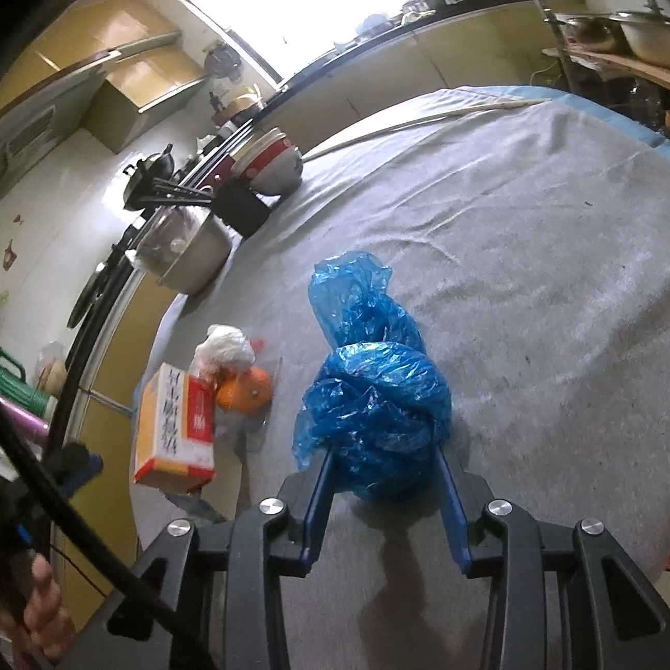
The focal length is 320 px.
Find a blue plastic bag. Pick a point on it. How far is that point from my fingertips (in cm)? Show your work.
Where the fingertips would meet: at (383, 451), depth ≈ 12.9 cm
Blue plastic bag: at (351, 305), depth ≈ 16.8 cm
Forward = object depth − fingertip depth = 16.8 − 12.9 = 3.9 cm
Right of the fingertips ≈ -1.7 cm
Down from the fingertips ≈ -6.7 cm
Total distance = √(forward² + right² + down²) = √(3.9² + (-1.7)² + (-6.7)²) = 7.9 cm
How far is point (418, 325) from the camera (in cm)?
20.2
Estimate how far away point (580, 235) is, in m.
0.164
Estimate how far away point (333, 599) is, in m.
0.144
